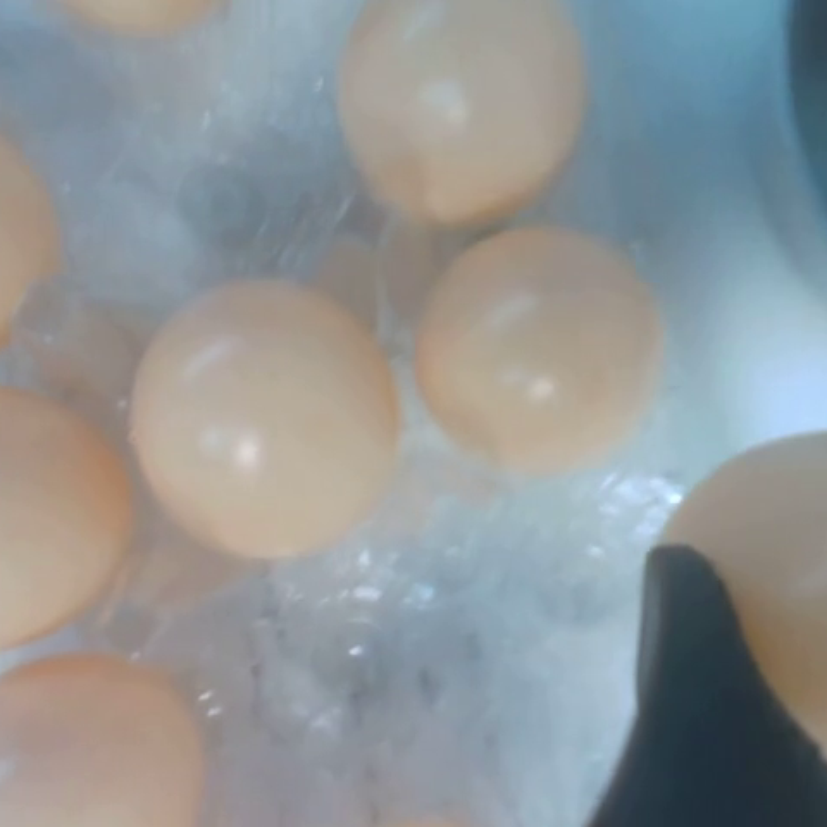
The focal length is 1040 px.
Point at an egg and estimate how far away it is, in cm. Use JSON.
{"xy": [460, 93], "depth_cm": 17.6}
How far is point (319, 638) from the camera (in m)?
0.21
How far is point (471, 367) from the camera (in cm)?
17.5
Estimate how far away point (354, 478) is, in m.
0.17
